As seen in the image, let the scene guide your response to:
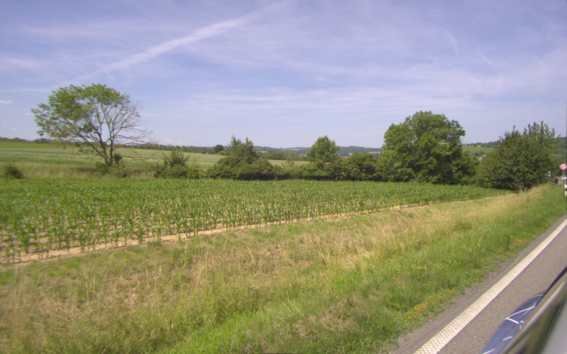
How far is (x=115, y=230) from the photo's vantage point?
9.82 m

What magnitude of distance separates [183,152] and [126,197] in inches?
727

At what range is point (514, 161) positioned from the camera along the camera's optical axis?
127ft

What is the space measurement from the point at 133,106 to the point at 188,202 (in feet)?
102

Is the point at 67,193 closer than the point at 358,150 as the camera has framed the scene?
Yes

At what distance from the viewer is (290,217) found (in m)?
13.3

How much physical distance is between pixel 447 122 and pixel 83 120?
51.7 metres

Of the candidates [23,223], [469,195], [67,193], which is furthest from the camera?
[469,195]

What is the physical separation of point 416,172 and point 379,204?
31.4 m

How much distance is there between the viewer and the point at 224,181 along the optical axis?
30.0 metres

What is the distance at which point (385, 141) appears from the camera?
48.0 meters

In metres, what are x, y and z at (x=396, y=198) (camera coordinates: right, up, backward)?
(7.86, -1.63, -19.67)

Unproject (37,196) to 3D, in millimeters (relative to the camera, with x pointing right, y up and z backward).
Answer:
(-12093, -1075, -14641)

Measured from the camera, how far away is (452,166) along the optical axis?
45.3 metres

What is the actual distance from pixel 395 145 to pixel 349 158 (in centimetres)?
938

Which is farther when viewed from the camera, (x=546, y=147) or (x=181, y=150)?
(x=546, y=147)

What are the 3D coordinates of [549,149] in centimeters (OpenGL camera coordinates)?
(3633, 319, -3946)

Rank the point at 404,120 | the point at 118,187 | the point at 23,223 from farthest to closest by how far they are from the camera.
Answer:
the point at 404,120 → the point at 118,187 → the point at 23,223

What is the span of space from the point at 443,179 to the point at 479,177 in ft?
43.9

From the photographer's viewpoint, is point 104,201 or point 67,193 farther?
point 67,193

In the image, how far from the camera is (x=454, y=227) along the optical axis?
9.34 m

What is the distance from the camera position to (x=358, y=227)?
42.2 ft

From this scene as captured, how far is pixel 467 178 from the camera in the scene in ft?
151
